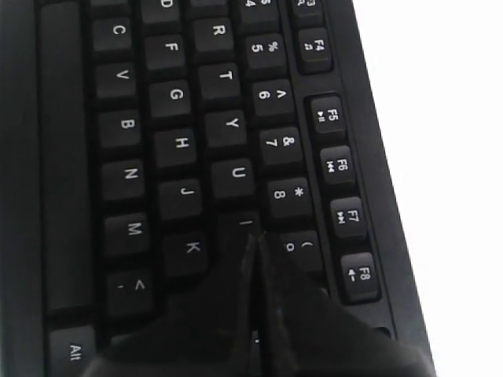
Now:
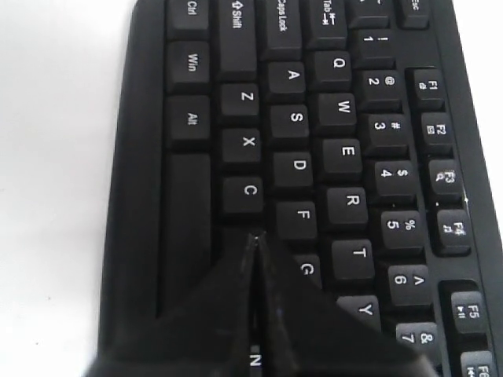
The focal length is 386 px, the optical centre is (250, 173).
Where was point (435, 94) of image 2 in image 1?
out of view
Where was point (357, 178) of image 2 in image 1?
[225, 12]
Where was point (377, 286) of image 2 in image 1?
[244, 103]
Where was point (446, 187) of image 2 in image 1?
[308, 9]
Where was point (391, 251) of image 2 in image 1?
[256, 72]
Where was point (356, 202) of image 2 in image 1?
[222, 31]
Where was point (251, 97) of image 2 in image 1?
out of view
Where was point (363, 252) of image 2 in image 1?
[229, 74]
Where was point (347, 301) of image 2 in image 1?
[215, 117]
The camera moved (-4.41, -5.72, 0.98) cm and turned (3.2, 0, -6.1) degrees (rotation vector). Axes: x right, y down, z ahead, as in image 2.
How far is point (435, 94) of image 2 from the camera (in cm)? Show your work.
Match in image 1: out of view, so can't triangulate
Depth ≈ 15.5 cm
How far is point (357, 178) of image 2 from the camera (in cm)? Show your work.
Match in image 1: (225, 12)
Lens distortion: small
With the camera's turn undone = (225, 12) rotated by (-3.2, 0, 6.1) degrees = (241, 35)
Parallax in y = 35 − 178 = -143 px
Pixels from centre = 35 − 173 = -138 px
Depth = (focal length × move down − pixels from centre × move ahead) ÷ parallax = (386 × (-5.72) − (-138) × 0.98) ÷ (-143) = (-2207.92 − (-135.24)) ÷ (-143) = -2072.68 ÷ (-143) = 14.5 cm
